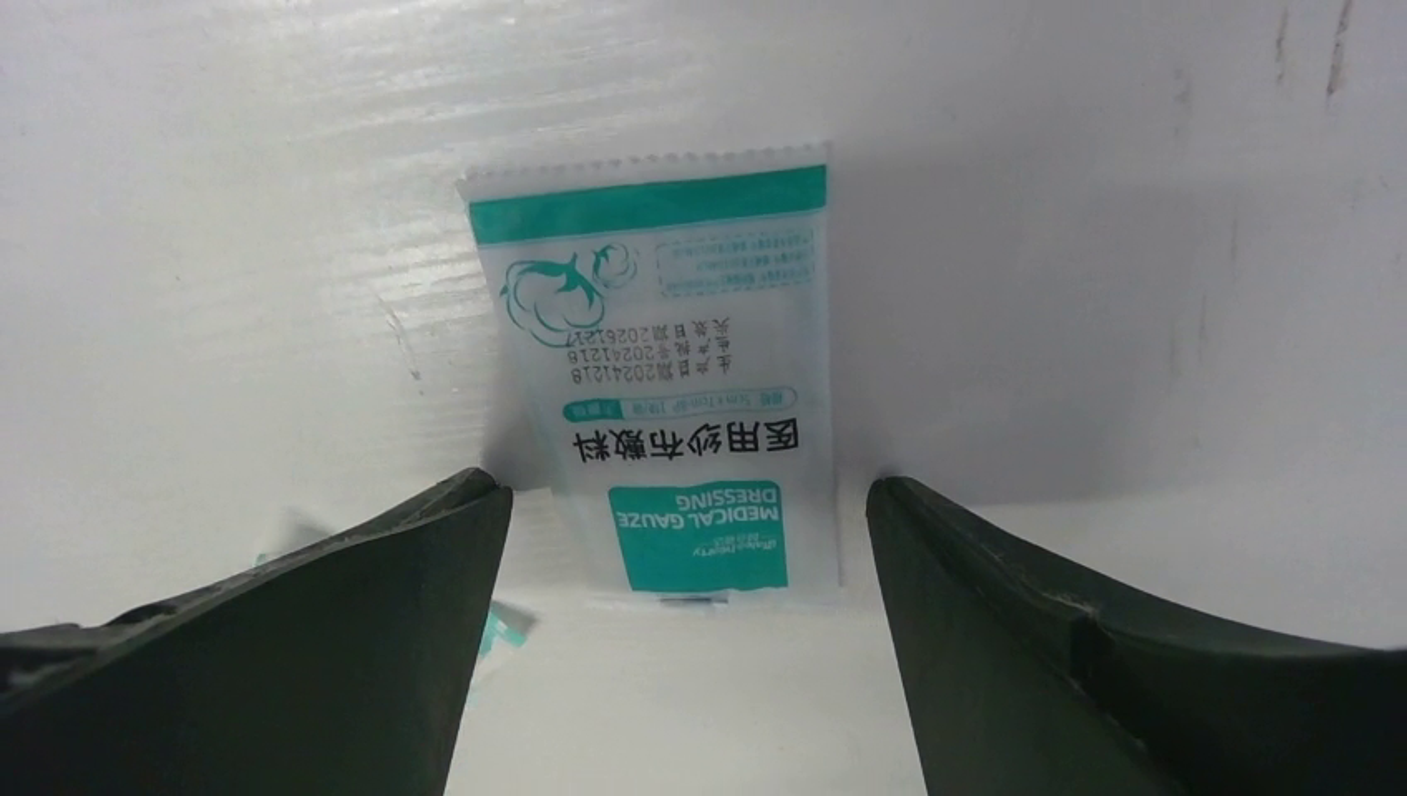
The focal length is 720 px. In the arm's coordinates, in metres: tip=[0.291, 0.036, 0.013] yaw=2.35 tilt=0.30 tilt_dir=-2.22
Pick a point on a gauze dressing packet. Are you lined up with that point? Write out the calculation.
Gauze dressing packet: at (652, 257)
Where the gripper would land: (686, 479)
Gap right in the picture ≈ -0.005 m
Gap up in the picture ≈ 0.049 m
Picture right, in the arm's axes = (cos(yaw), sin(yaw)) = (cos(2.35), sin(2.35)) = (-0.703, 0.711)
Picture up, in the arm's axes = (-sin(yaw), cos(yaw)) = (-0.711, -0.703)
Move = gap right × picture right + gap up × picture up = -0.005 × (-0.703, 0.711) + 0.049 × (-0.711, -0.703) = (-0.031, -0.038) m
New position = tip + move = (0.291, 0.036) + (-0.031, -0.038) = (0.260, -0.002) m
Length of the move = √((-0.031)² + (-0.038)²) = 0.049 m
Lined up (within 0.02 m)? 0.049 ≥ 0.02, so no
